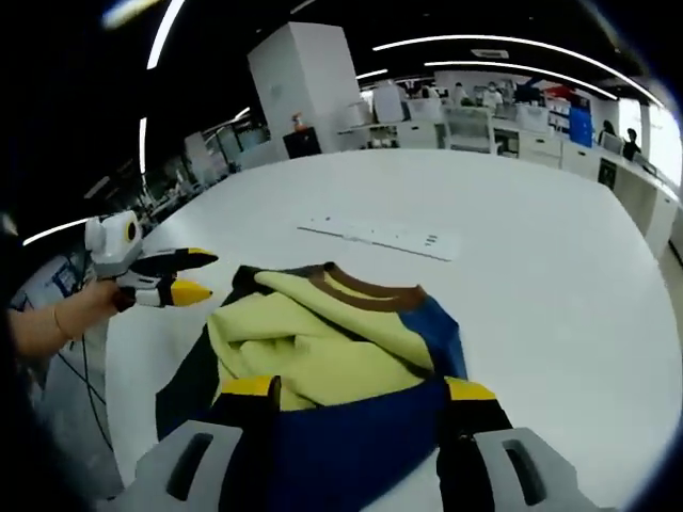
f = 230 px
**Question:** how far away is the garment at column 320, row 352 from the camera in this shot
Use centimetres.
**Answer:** I'd say 16.4 centimetres.

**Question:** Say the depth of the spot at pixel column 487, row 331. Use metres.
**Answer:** Close to 0.181 metres.

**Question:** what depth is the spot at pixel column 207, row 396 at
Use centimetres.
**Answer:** Somewhere near 18.2 centimetres.

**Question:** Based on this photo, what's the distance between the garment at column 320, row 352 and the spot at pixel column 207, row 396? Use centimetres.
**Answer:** It's about 15.3 centimetres.

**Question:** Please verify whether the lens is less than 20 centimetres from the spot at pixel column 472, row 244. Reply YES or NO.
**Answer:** NO

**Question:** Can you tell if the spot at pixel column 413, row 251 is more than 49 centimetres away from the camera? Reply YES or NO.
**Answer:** NO

